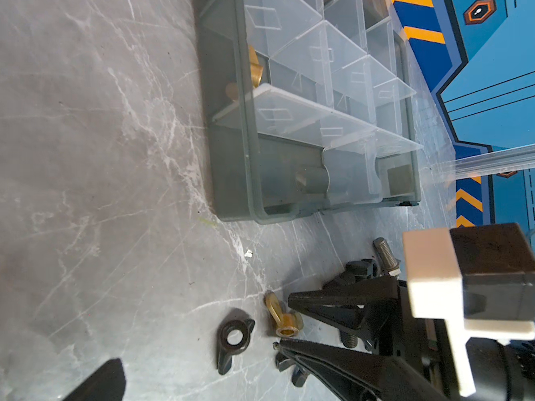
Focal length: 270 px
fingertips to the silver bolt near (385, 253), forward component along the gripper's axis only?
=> About 0.235 meters along the axis.
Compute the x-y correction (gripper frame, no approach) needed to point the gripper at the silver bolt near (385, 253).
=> To center the silver bolt near (385, 253) on the tool axis, the gripper moves 0.177 meters to the right and 0.108 meters down.
